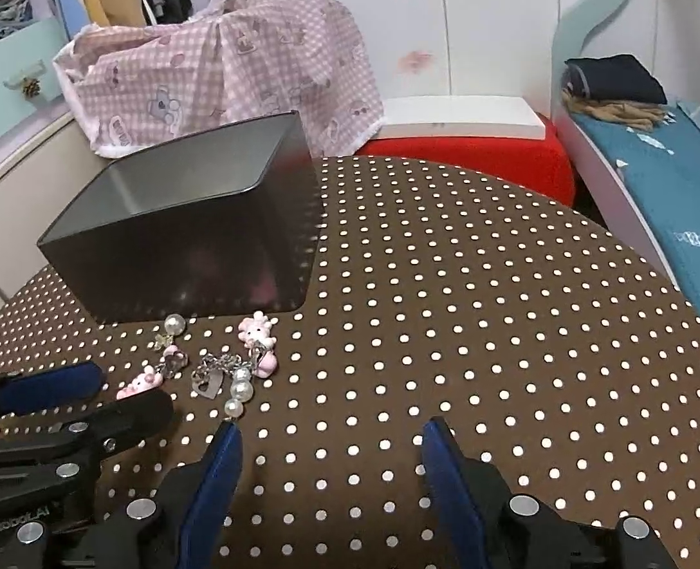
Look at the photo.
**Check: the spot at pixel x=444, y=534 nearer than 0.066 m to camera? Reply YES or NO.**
NO

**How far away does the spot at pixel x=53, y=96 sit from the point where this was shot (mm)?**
Roughly 727 mm from the viewpoint.

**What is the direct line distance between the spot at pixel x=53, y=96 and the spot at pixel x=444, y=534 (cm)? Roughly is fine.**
roughly 116 cm

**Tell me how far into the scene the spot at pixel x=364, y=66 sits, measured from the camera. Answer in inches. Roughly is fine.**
45 in, roughly.

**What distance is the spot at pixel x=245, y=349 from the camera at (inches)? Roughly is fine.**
That's 7 in.

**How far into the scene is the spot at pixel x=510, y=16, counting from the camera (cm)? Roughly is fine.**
It's about 106 cm away.

